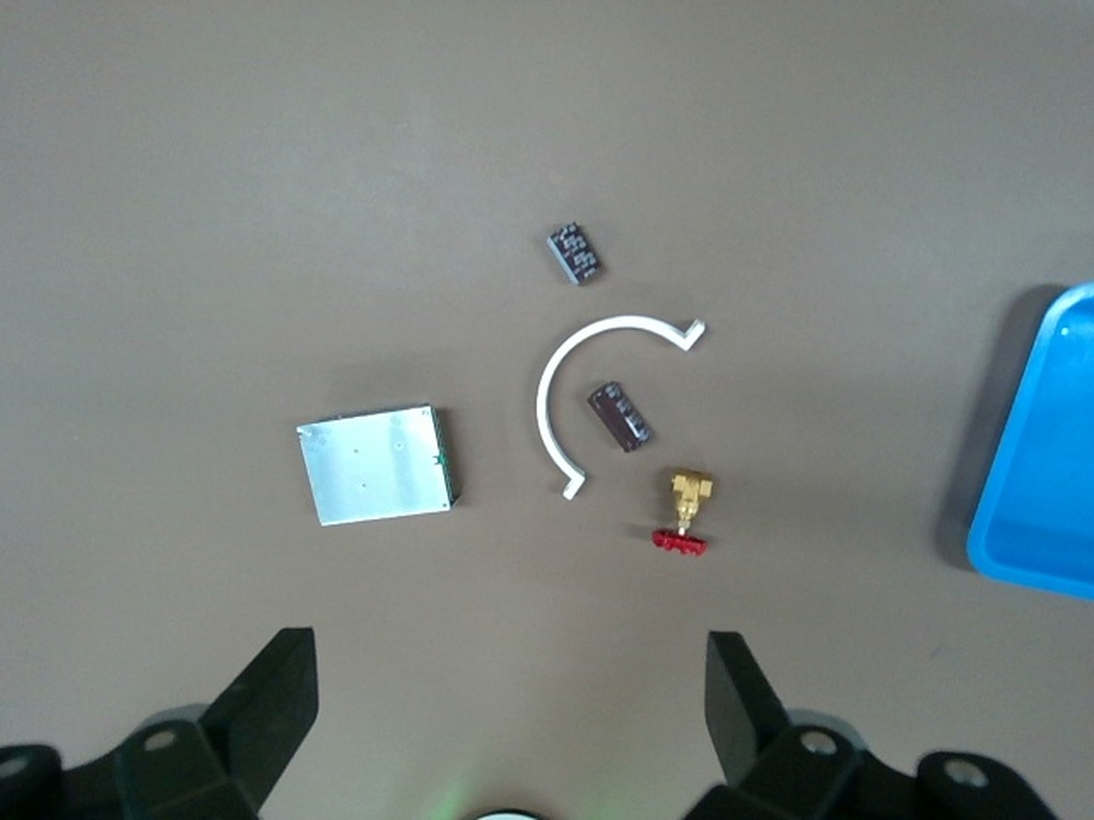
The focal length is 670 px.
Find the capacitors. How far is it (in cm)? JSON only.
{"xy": [619, 415], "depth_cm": 59.0}
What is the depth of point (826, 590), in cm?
63.1
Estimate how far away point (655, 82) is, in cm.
55.7
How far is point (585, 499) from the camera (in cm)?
63.6
